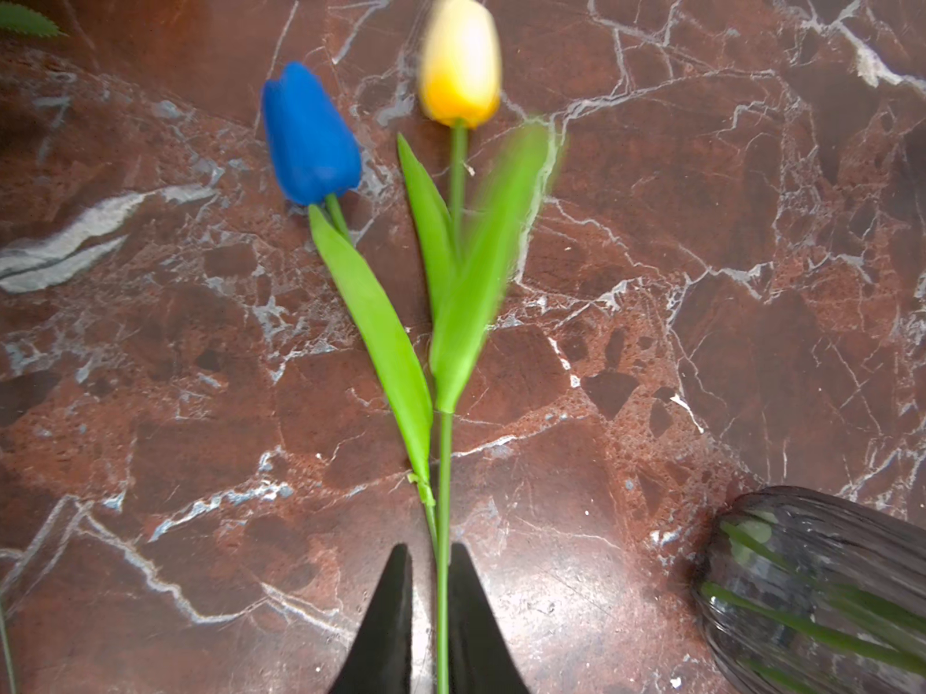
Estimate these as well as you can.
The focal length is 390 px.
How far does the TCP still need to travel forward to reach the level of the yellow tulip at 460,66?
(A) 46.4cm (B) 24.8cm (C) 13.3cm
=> (C)
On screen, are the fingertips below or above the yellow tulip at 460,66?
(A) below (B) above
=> (A)
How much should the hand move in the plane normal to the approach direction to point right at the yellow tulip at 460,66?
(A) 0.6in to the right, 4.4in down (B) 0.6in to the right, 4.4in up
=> (B)
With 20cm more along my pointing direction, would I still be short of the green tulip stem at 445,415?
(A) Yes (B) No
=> (B)
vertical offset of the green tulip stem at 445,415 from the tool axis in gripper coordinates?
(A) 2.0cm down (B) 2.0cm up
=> (A)
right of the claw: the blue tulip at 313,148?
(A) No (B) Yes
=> (A)
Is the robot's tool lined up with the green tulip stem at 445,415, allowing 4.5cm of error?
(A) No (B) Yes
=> (B)
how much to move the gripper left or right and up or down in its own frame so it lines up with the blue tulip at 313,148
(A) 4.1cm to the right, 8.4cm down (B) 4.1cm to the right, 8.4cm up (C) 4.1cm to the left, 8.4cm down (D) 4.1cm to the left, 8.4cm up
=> (D)
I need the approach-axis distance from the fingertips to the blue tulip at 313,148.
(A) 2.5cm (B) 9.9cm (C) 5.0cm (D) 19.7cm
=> (B)
